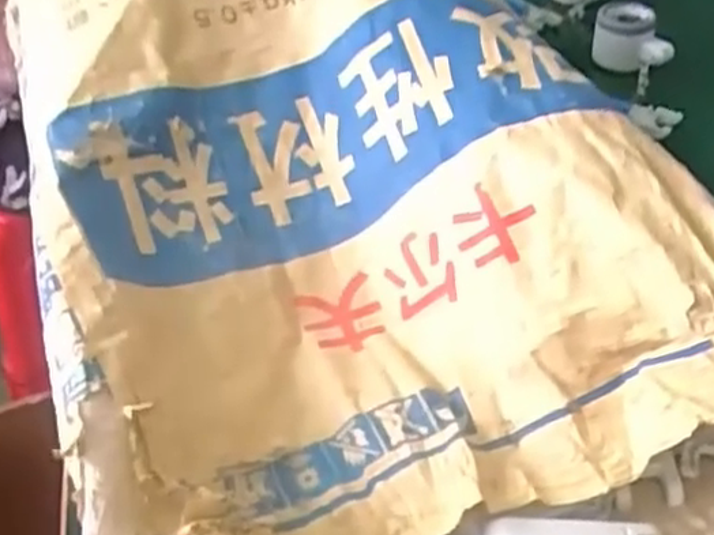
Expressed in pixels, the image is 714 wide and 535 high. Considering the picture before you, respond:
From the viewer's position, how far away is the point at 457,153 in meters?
0.559

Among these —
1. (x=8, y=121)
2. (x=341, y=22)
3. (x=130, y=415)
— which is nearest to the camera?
(x=130, y=415)

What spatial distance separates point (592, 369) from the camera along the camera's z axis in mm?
498

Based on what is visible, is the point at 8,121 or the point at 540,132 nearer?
the point at 540,132

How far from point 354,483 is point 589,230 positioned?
19.7 centimetres

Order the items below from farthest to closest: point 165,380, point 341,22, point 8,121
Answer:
point 8,121 > point 341,22 > point 165,380

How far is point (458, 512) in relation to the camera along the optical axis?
0.455 meters

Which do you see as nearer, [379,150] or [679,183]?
[679,183]

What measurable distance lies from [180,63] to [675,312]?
0.389 m

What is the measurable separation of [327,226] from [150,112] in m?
0.150

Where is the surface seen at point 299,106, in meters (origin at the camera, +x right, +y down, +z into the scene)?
(-0.043, -0.121, 0.668)

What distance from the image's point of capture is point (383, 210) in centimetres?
59.8

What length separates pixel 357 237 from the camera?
0.602 metres

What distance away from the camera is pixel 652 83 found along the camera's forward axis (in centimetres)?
89.0

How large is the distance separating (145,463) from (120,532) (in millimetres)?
48

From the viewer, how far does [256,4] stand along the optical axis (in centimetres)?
70.9

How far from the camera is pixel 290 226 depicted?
2.050ft

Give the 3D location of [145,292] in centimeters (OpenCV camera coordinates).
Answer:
(-13.3, 1.5, 55.8)

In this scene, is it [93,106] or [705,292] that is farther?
[93,106]

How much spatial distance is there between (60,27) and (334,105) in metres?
0.263

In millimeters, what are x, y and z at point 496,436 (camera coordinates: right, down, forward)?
(82, 98, 511)

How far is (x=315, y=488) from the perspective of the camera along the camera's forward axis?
19.93 inches

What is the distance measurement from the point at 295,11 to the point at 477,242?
0.268 metres
